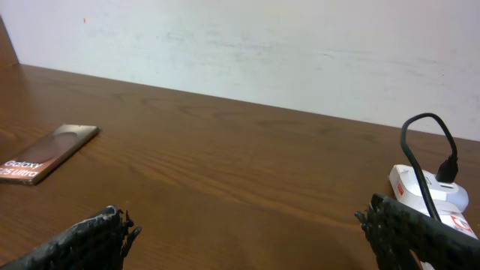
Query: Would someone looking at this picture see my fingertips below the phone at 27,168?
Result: Yes.
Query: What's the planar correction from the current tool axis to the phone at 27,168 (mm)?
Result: Left 309 millimetres and down 121 millimetres.
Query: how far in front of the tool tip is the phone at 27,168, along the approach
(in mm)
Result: 225 millimetres.
